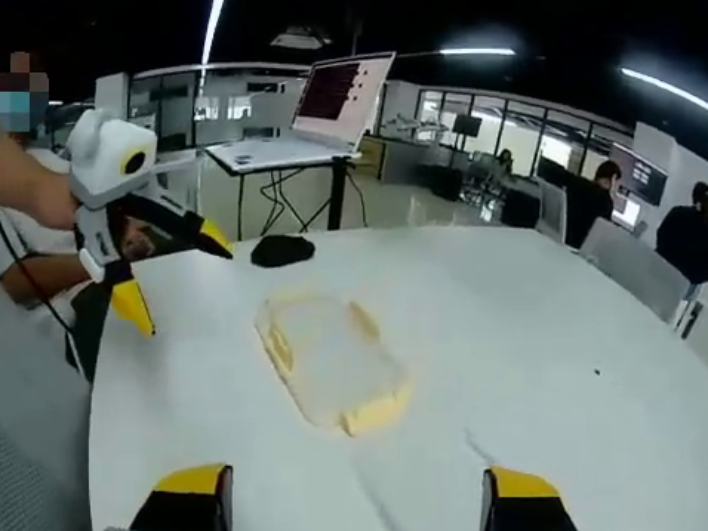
(1) Which one's nearer, the surface at (336, 400) or the surface at (467, 459)?
Solution: The surface at (467, 459) is nearer.
(2) What's the distance to the surface at (402, 104) from the camera position in mm?
Solution: Looks like 5403 millimeters.
(3) Using depth, how far is the surface at (336, 400) from the surface at (117, 462) in mm?
Solution: The distance is about 205 millimeters.
(4) Identify whichever of the surface at (179, 361) and the surface at (117, 462) lies farther from the camera.
Solution: I think the surface at (179, 361).
(5) How far from the surface at (289, 286) is the surface at (402, 104) in mm?
Solution: 5989 millimeters or so.
(6) Of the surface at (424, 210) and the surface at (289, 286), is the latter farther from the camera? Reply YES or NO.
Solution: NO
